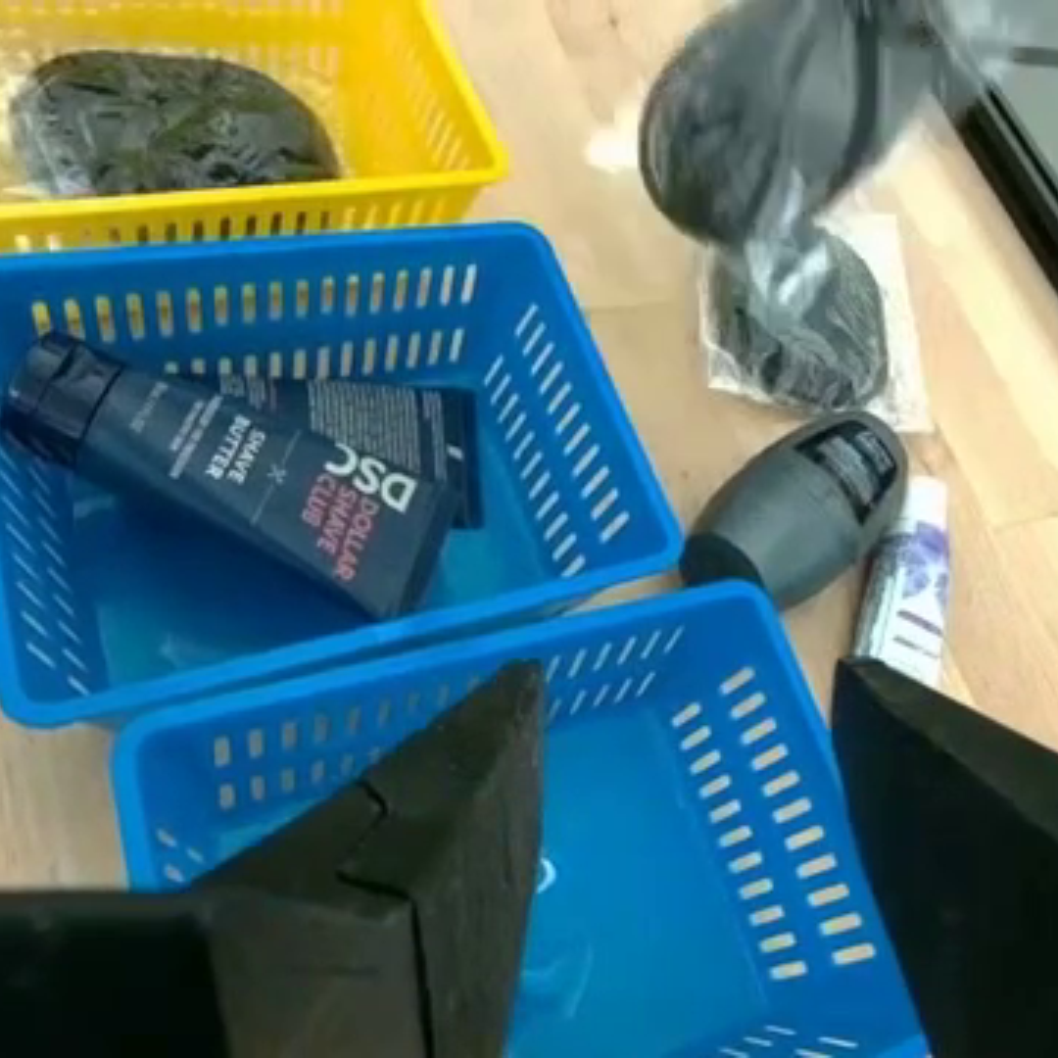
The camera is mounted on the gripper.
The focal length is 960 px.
1. I'm curious, which is larger in real life, the dark bottle @ (151, 436) or the blue basket @ (136, 618)?
the blue basket
2. Which direction on screen, down or up, brings the yellow basket @ (360, 54) to the dark bottle @ (151, 436)?
down
3. Toward which side of the frame must the yellow basket @ (360, 54) be moved to get to the blue basket @ (136, 618)? Say left or right.
left
4. Left or right: which way does the yellow basket @ (360, 54) travel to reach the dark bottle @ (151, 436) in this shot?
left
5. The yellow basket @ (360, 54) stays put while the dark bottle @ (151, 436) is moved to it. Is that move closer to the camera or farther from the camera?
farther
6. For the dark bottle @ (151, 436) to reach the blue basket @ (136, 618), which vertical direction in the image does it need to move?
down
